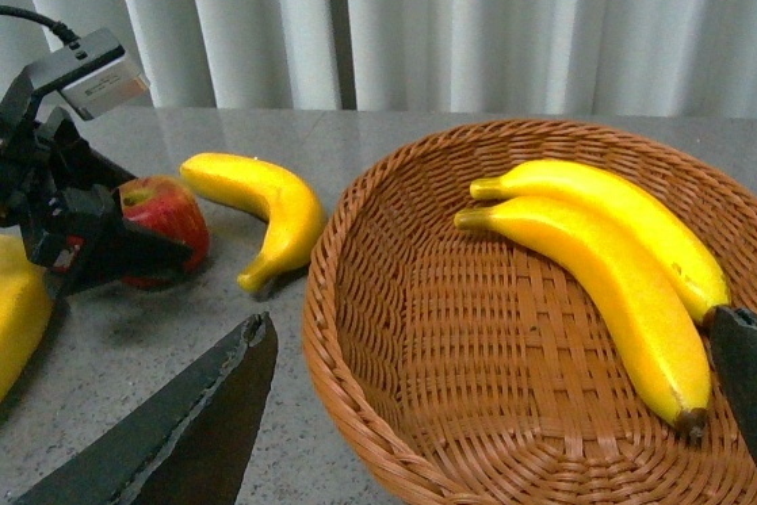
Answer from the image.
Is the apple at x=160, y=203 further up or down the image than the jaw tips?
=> up
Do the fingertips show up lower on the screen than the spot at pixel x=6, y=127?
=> yes
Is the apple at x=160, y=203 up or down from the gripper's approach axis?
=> down
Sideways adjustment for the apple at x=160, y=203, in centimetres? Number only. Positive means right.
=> -18.0
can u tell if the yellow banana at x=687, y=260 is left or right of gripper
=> right
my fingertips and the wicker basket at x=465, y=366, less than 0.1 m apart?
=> no
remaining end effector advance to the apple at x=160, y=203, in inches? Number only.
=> 8.4
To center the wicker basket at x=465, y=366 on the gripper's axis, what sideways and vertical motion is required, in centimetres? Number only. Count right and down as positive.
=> [0.8, 14.4]
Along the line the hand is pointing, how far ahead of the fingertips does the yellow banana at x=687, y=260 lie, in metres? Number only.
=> 0.171
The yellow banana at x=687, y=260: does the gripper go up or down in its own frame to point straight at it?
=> down
